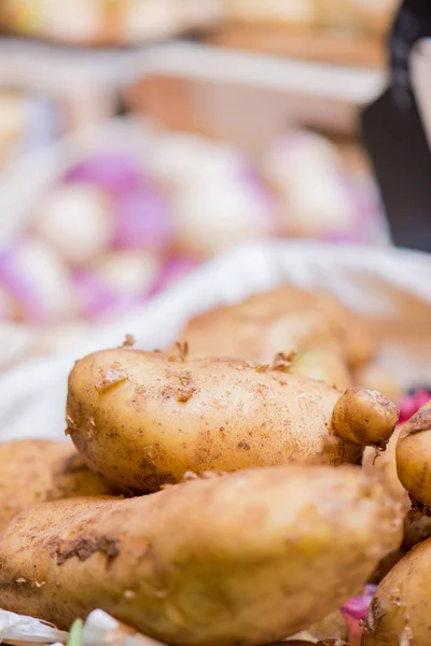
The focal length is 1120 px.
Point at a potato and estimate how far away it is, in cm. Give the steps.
Pixel: (206, 416)
Edge pixels: (67, 412), (393, 422)
Span in the image = √((393 - 67)² + (422 - 412)²) = 326 px
Real span ≈ 11.0 cm
Distance from the camera = focal length · real span / span in the image = 1120 · 11.0 / 326 = 37.8 cm
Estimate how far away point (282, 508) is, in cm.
32.7
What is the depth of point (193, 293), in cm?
55.9
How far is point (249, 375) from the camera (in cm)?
38.8
